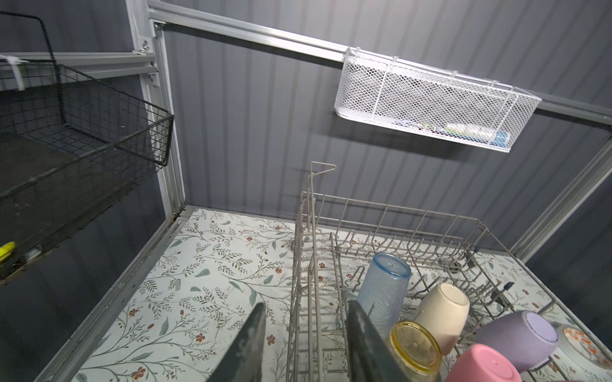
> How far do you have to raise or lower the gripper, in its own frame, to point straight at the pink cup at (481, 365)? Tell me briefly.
Move the gripper 0.251 m down.
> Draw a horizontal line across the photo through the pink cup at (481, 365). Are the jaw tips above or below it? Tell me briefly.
In the photo, the jaw tips are above the pink cup at (481, 365).
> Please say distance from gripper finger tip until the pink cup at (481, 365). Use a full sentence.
Right now, the pink cup at (481, 365) is 0.367 m from the gripper tips.
